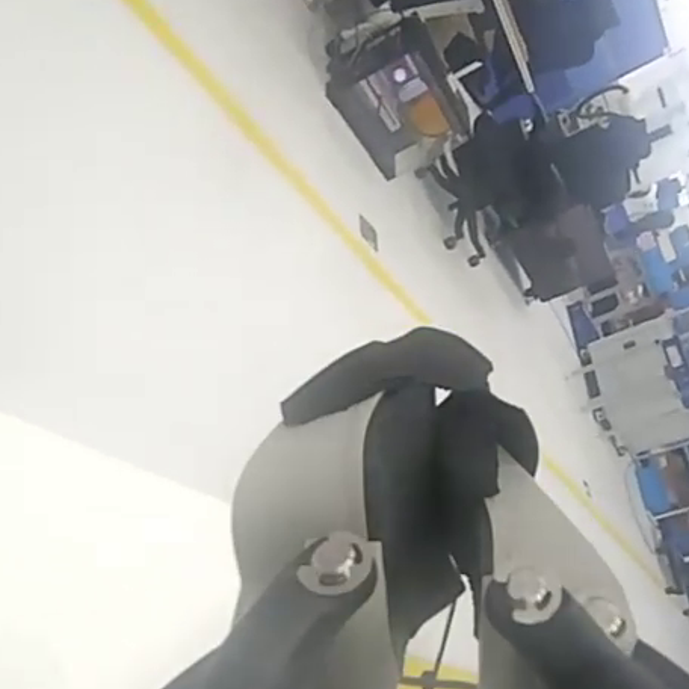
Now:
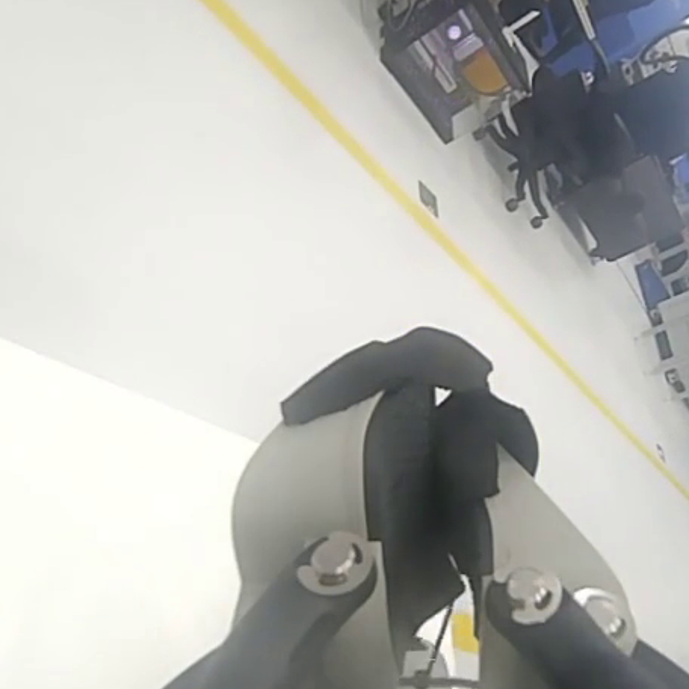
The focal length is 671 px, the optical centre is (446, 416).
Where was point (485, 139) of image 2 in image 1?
[427, 178]
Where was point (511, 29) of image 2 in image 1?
[455, 76]
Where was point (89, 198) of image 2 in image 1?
[18, 218]
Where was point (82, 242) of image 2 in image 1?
[8, 262]
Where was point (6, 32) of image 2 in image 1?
out of view
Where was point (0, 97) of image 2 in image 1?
out of view
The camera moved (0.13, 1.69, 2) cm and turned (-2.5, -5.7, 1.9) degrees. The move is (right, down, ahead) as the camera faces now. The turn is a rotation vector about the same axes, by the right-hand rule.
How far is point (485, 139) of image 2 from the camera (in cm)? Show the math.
Match in image 1: (427, 178)
Lens distortion: small
Corrected for the turn = (427, 178) rotated by (2.5, 5.7, -1.9) degrees = (486, 144)
Disparity in y = 144 - 139 = 5 px, too small to triangulate
Estimated depth ≈ 354.6 cm
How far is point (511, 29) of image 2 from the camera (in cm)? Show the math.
Match in image 1: (455, 76)
Lens distortion: small
Corrected for the turn = (455, 76) rotated by (2.5, 5.7, -1.9) degrees = (511, 35)
Disparity in y = 35 - 29 = 6 px, too small to triangulate
Estimated depth ≈ 284.2 cm
